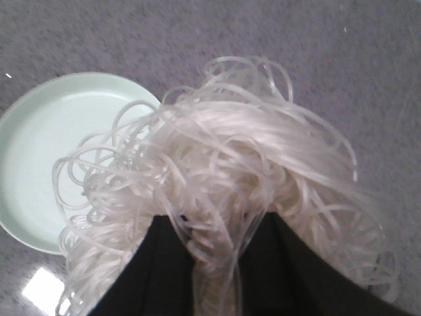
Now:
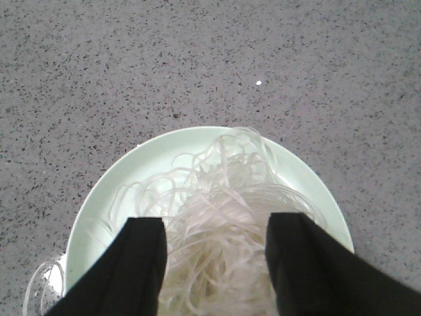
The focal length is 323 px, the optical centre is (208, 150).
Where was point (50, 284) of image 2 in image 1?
out of view
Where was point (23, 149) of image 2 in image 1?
out of view
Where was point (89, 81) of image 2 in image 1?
out of view
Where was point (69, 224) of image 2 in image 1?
out of view
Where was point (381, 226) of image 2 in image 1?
hidden
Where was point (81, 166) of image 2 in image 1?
out of view
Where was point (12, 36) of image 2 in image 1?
out of view
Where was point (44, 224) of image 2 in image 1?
out of view
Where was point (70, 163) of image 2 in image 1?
out of view
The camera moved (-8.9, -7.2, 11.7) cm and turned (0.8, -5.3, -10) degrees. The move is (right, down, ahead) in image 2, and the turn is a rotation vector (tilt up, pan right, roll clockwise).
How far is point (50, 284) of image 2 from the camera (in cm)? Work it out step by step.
In image 1: out of view, so can't triangulate
Estimated depth ≈ 21.7 cm
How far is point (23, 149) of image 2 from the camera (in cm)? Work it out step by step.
In image 1: out of view, so can't triangulate
Estimated depth ≈ 25.8 cm
